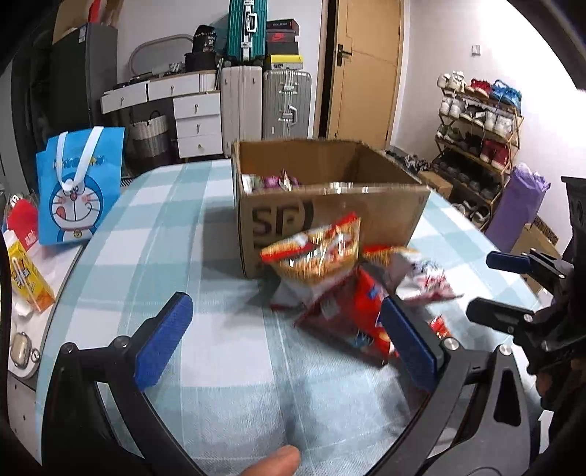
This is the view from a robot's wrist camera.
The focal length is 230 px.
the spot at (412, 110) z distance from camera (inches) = 90.4
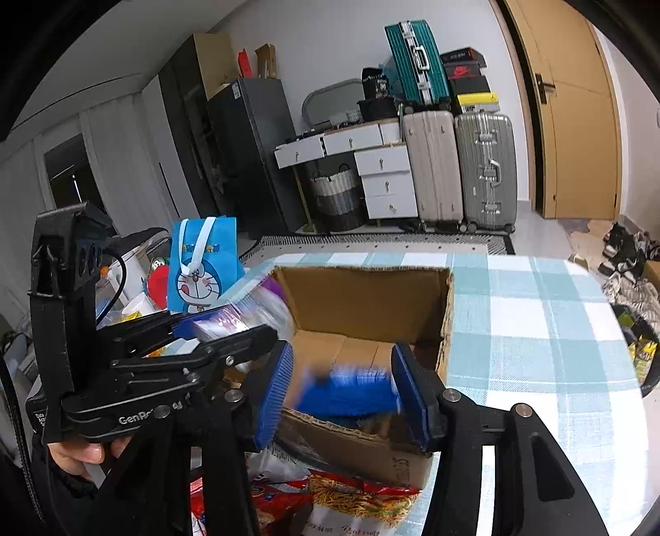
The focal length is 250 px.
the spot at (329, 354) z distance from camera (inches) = 12.3
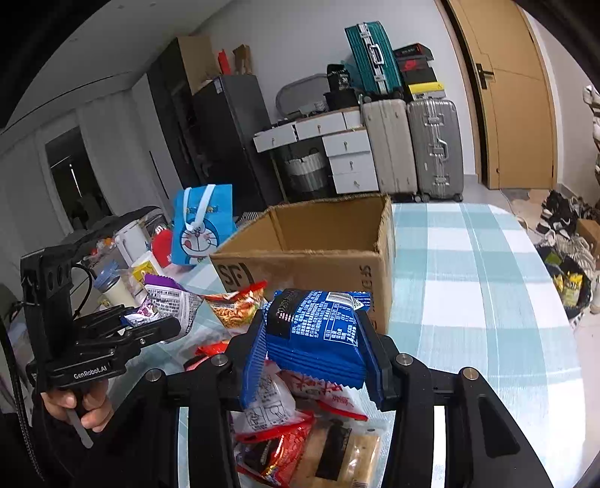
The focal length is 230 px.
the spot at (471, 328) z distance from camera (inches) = 8.5
